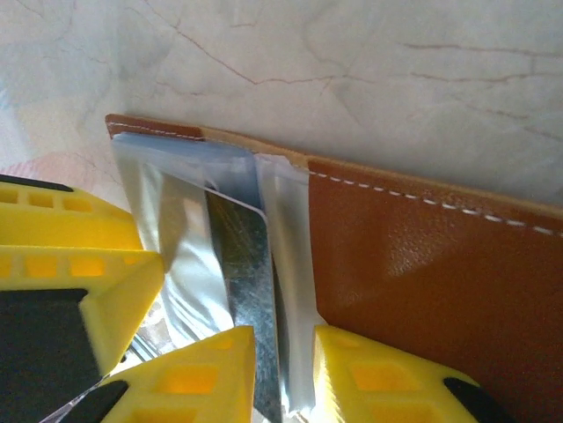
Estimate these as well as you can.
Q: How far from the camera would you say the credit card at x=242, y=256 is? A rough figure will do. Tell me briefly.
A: The camera sees the credit card at x=242, y=256 at a depth of 4 inches.
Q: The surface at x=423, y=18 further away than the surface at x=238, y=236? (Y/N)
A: N
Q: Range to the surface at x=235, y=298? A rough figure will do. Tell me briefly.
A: In camera coordinates, the surface at x=235, y=298 has a depth of 4 inches.
